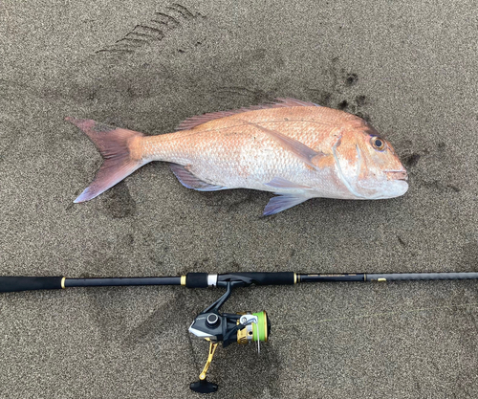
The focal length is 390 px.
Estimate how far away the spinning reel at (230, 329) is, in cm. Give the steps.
Edge pixels: (262, 311), (193, 391)
Actual span ≈ 15.2 cm
Apparent span = sqrt((262 - 193)^2 + (391 - 311)^2) = 106 px
Distance from the camera = focal length * actual span / apparent span = 390 * 15.2 / 106 = 55.9 cm
